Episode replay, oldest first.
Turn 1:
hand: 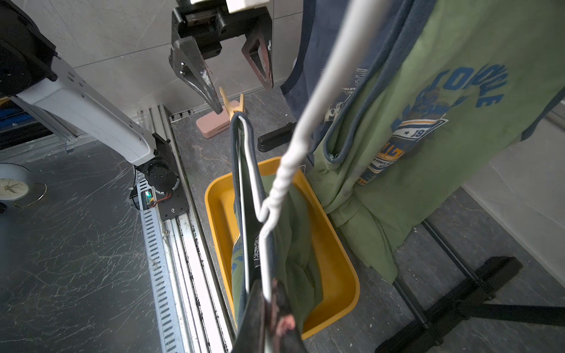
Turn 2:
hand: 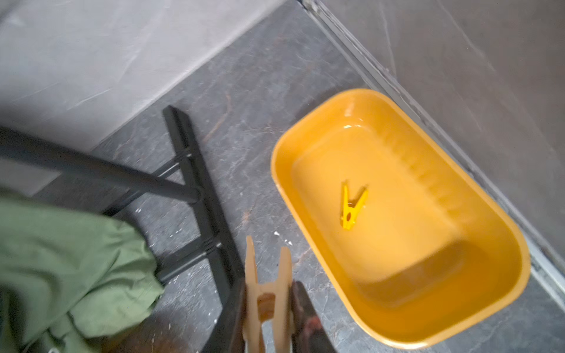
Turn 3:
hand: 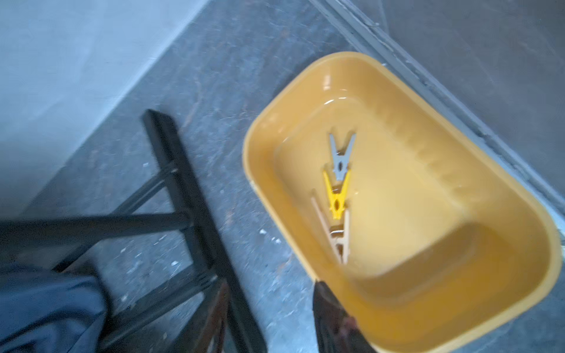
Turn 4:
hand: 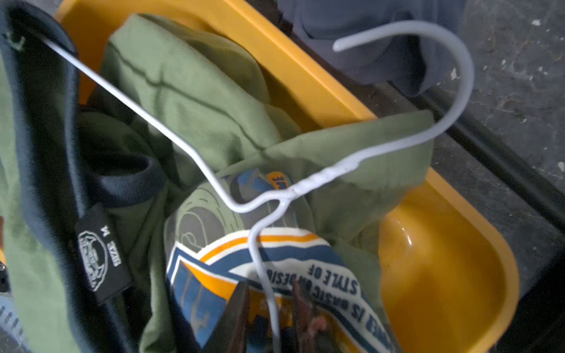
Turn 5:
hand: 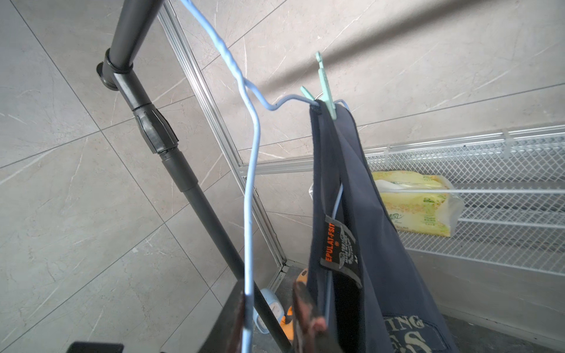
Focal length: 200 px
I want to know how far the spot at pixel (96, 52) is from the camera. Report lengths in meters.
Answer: Roughly 0.442 meters
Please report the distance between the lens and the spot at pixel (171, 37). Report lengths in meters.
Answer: Roughly 0.543 meters
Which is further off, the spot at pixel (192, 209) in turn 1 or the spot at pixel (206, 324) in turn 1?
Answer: The spot at pixel (192, 209) in turn 1
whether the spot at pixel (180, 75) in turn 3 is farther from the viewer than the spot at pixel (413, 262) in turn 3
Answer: Yes
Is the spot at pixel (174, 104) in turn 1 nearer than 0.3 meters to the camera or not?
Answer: No
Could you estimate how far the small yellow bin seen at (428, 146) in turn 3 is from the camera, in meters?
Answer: Roughly 0.194 meters
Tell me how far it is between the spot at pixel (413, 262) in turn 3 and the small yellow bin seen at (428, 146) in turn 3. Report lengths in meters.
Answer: Roughly 0.114 meters
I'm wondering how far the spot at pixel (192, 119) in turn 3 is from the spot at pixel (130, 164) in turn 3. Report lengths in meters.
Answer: Roughly 0.159 meters
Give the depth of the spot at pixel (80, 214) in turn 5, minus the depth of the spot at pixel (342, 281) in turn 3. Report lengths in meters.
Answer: 0.198 meters
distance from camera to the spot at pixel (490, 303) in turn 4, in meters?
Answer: Roughly 0.132 meters
